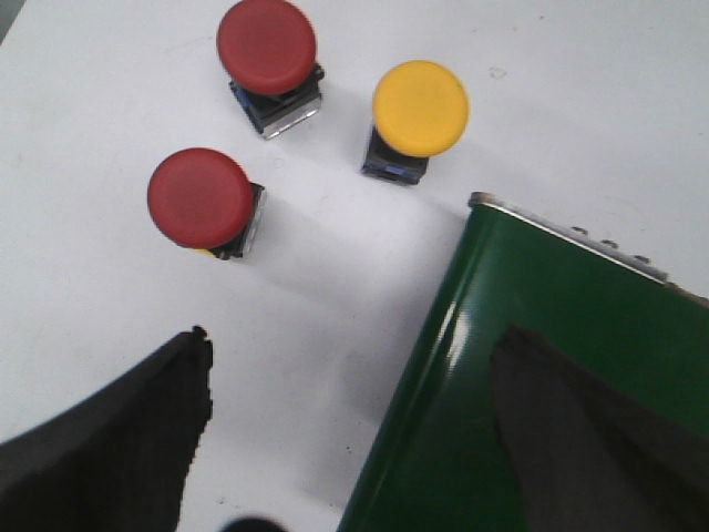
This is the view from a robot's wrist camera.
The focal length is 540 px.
Question: Now determine: point (x=667, y=336) or point (x=69, y=391), which is farther from the camera?
Answer: point (x=69, y=391)

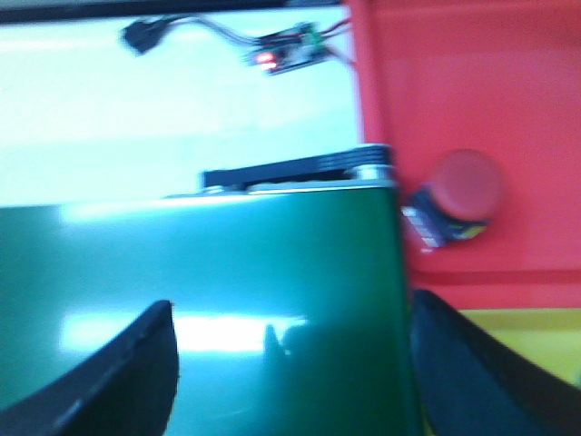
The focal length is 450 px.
Question: Now determine: point (x=557, y=421) or point (x=267, y=274), which is farther from the camera?
Answer: point (x=267, y=274)

